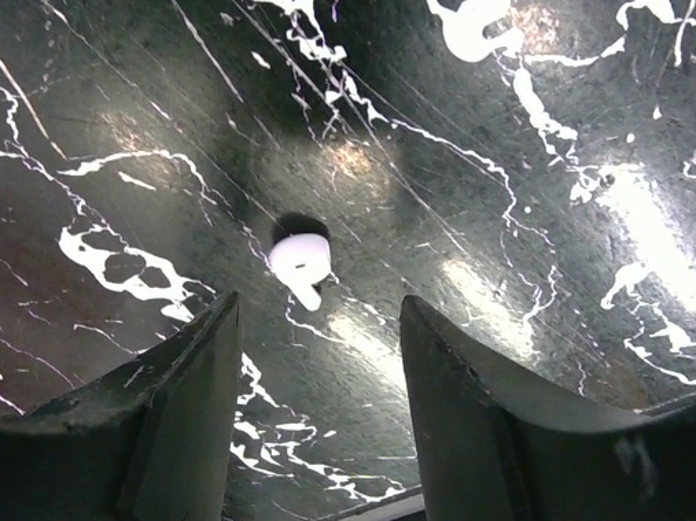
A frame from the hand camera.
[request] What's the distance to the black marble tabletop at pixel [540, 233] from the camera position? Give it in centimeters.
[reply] 16.3
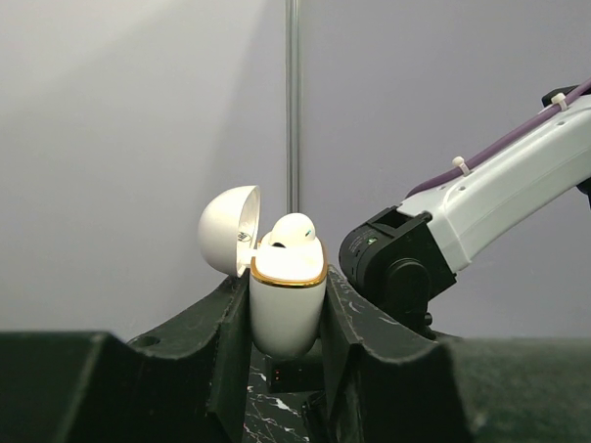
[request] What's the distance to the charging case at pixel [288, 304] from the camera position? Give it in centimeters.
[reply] 10.3
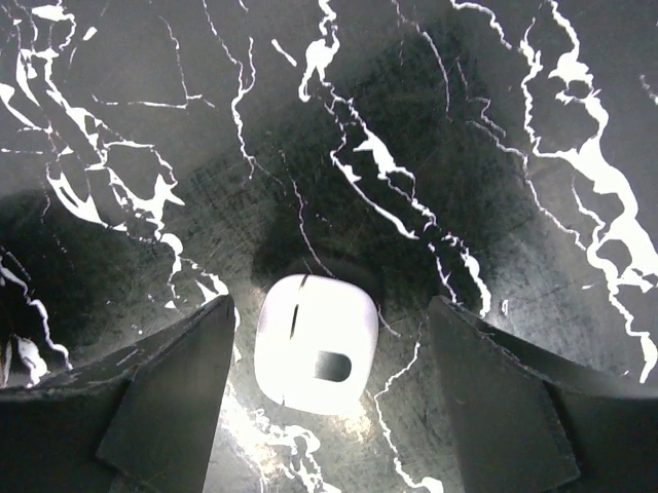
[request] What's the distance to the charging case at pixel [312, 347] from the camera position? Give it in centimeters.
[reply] 14.2
